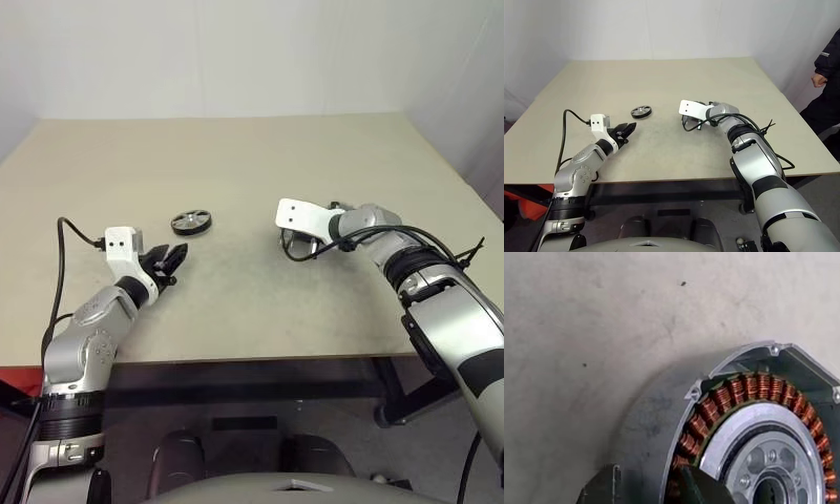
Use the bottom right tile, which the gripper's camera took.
Pixel (563, 319) has a depth from the camera of 11 cm.
Between pixel (724, 318) and pixel (774, 362), the one that lies farther from the camera is pixel (724, 318).
Out of the motor housing at pixel (758, 496) and pixel (833, 434), the one further from the camera is pixel (833, 434).
Pixel (692, 252) is at a depth of 15 cm.
The camera sees pixel (740, 371) at a depth of 12 cm.
Along the camera's viewing axis, pixel (544, 421) is 10 cm out.
The distance separating the motor housing at pixel (758, 496) and pixel (692, 252) is roughly 8 cm.
